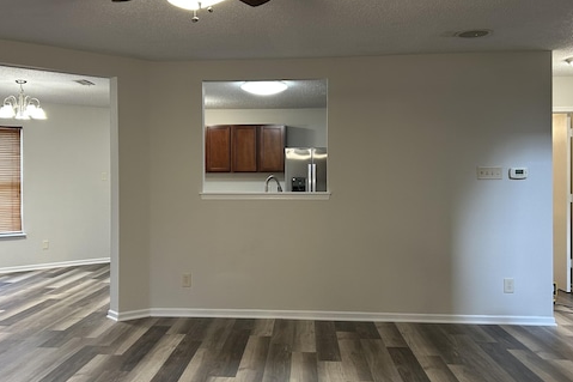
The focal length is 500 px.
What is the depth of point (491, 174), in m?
4.371
